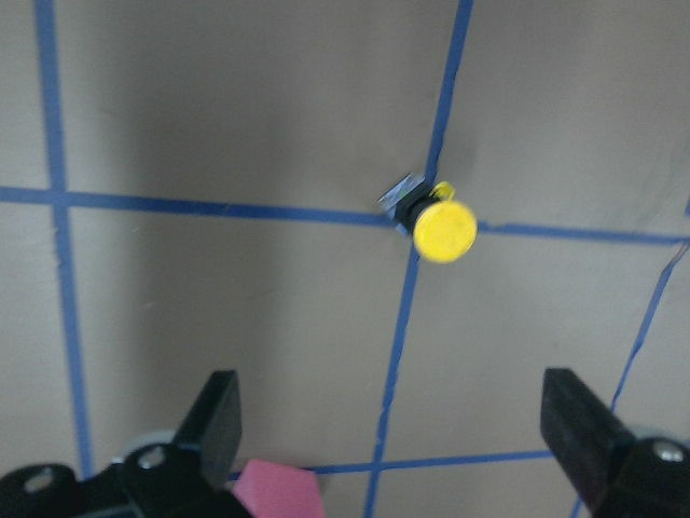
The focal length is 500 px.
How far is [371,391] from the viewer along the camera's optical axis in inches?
16.61

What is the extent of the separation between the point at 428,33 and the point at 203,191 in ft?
0.579

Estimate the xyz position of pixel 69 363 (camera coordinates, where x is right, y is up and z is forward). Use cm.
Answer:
(-19.8, -7.4, 35.1)

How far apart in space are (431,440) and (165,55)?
376 mm

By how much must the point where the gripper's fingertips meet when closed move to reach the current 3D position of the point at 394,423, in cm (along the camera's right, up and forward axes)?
(2.4, -10.7, 28.2)

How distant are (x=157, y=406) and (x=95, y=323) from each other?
0.082 m

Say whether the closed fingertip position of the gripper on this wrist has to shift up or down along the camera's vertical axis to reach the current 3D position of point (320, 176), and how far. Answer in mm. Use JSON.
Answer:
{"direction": "up", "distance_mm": 93}

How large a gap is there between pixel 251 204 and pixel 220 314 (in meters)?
0.085

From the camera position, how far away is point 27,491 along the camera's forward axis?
8.9cm

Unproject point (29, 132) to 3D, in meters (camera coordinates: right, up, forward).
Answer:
(-0.187, 0.072, 0.290)

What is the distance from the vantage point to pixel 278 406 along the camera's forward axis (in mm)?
406

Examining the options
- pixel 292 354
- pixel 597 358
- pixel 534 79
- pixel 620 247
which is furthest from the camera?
pixel 597 358

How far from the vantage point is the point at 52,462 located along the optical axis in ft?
1.240

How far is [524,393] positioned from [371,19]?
1.133ft

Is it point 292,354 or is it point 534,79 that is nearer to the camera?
point 534,79

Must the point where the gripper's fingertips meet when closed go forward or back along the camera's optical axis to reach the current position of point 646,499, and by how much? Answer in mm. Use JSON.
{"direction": "back", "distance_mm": 78}

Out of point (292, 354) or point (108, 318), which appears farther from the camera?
point (292, 354)

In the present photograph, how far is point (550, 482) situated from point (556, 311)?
0.208 metres

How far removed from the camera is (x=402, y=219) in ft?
1.087

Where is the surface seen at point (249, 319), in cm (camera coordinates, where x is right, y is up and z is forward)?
(-7.6, -4.6, 37.0)

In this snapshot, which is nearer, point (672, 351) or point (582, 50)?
point (582, 50)

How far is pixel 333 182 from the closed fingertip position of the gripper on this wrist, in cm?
20.8

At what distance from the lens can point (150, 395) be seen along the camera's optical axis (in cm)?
37.6

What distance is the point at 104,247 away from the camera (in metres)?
0.326

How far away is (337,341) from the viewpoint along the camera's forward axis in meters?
0.395

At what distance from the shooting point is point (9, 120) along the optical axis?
0.285 meters

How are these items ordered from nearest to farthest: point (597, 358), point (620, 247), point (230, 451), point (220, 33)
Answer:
1. point (230, 451)
2. point (220, 33)
3. point (620, 247)
4. point (597, 358)
